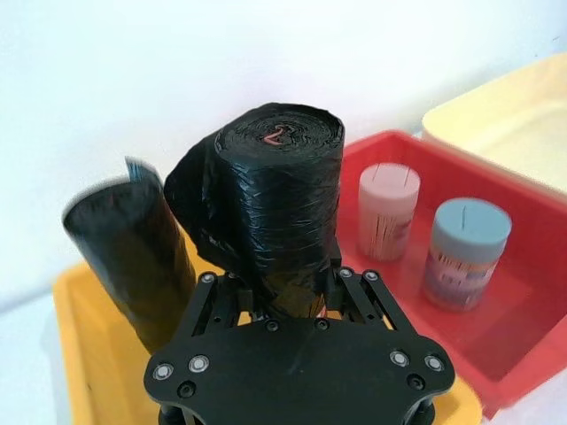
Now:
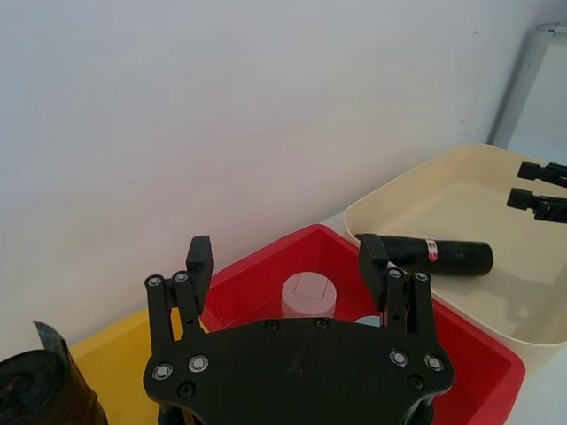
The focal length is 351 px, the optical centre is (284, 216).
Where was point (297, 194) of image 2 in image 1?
[367, 109]
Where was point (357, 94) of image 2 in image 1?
out of view
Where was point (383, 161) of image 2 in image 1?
[461, 81]
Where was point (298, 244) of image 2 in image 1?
[372, 149]
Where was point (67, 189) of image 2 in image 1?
[146, 76]
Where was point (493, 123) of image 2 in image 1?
out of view
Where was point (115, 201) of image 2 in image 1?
[189, 95]
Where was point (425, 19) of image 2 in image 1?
out of view
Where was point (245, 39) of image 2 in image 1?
out of view
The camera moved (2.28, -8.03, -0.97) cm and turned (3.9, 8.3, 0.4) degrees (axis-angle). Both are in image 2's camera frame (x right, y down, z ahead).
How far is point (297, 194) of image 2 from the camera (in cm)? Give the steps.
Match in image 1: (367, 109)
Lens distortion: small
Corrected for the turn = (367, 109) rotated by (-3.9, -8.3, -0.4) degrees = (313, 136)
Shift in y = 136 − 194 = -58 px
Pixels from centre = 136 − 216 = -80 px
Depth = (focal length × move down − pixels from centre × move ahead) ÷ shift = (351 × (-8.03) − (-80) × (-0.97)) ÷ (-58) = (-2818.53 − 77.6) ÷ (-58) = -2896.13 ÷ (-58) = 49.9 cm
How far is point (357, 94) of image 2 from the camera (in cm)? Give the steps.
Match in image 1: out of view, so can't triangulate
Depth ≈ 47.9 cm
